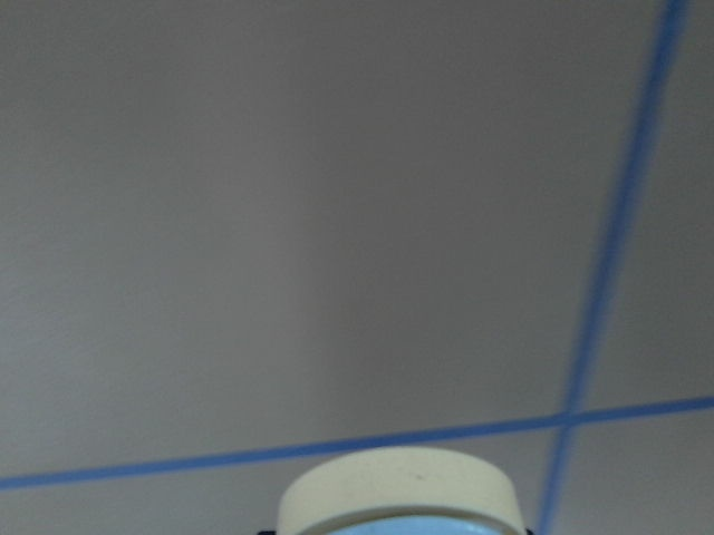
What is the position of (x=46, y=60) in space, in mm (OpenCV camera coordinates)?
(-118, -80, 196)

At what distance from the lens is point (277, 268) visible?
0.820 feet

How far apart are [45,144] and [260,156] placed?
8.7 centimetres

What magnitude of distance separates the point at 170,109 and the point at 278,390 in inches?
6.28

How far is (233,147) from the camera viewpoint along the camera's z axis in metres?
0.218

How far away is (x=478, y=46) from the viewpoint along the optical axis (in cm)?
20.4

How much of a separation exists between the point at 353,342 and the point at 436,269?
6.1cm

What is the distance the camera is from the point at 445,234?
0.810ft

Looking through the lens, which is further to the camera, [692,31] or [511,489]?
[692,31]

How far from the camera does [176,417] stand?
297 mm

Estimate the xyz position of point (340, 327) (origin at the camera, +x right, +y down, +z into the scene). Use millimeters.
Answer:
(-8, 30, 271)

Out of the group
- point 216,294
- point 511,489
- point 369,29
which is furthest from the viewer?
point 216,294

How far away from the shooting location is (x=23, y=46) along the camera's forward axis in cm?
19.3

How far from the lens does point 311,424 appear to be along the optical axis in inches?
12.08

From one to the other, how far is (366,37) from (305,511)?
0.167 metres

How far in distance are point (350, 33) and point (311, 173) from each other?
58 millimetres

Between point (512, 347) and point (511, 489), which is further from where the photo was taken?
point (512, 347)

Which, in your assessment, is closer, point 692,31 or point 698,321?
point 692,31

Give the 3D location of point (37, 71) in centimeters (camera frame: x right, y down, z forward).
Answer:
(-12.3, -7.6, 19.8)

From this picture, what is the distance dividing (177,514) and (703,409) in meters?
0.343

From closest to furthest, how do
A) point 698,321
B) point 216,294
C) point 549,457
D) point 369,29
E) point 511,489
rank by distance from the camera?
point 511,489 < point 369,29 < point 216,294 < point 698,321 < point 549,457

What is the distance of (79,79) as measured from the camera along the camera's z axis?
0.200m

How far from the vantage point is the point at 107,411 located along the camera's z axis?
0.292 m
